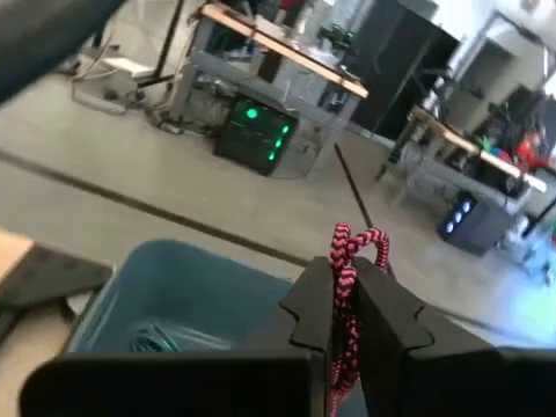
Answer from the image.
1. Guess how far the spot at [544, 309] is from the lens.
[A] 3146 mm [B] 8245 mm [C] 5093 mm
A
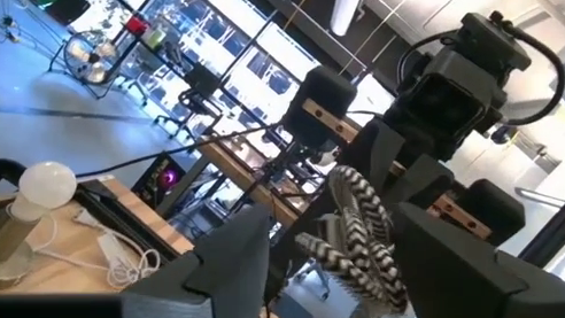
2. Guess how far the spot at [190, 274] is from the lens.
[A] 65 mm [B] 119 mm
A
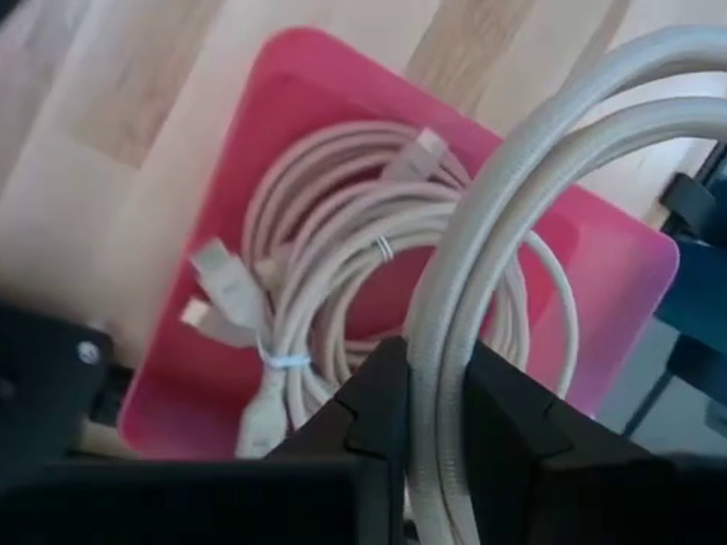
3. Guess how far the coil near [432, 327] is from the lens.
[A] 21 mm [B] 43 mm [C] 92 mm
C
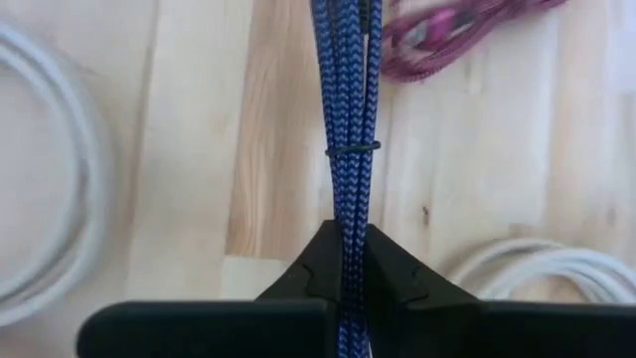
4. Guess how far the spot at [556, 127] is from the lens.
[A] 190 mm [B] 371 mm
A
